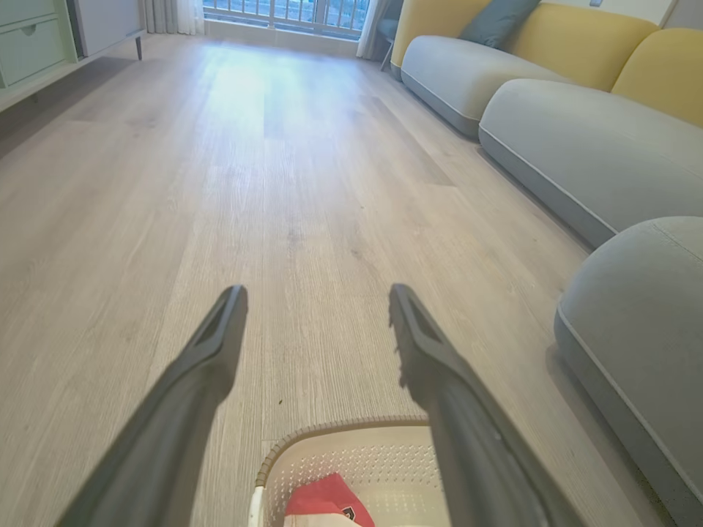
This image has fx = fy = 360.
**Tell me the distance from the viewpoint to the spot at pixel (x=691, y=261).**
52.5 centimeters or so.

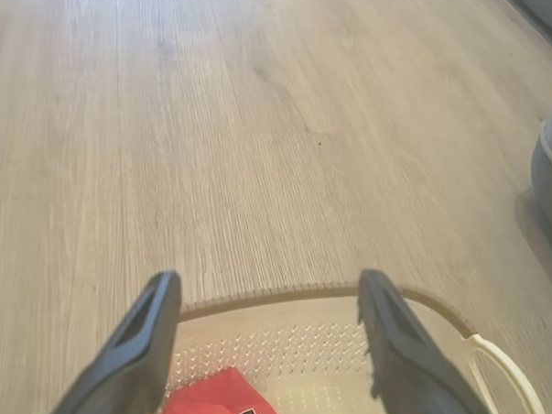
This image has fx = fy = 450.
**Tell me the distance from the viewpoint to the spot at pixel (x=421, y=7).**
111.4 centimeters or so.

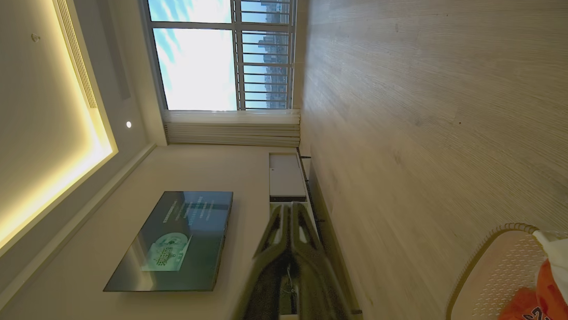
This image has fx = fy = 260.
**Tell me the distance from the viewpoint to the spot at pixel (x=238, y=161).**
348.0 centimeters or so.

